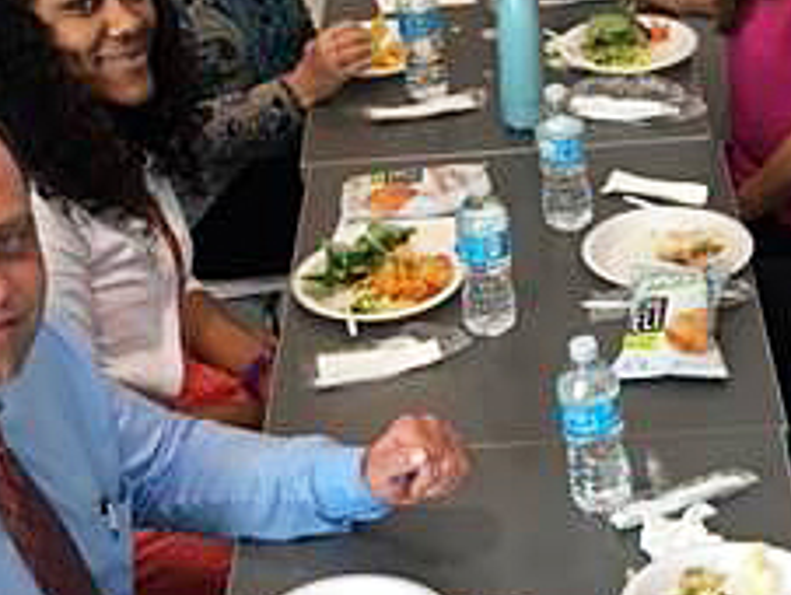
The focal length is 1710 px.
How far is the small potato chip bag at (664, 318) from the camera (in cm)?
220.1
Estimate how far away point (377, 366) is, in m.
2.26
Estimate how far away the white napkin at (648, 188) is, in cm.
264.1
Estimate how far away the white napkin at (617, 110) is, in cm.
292.2
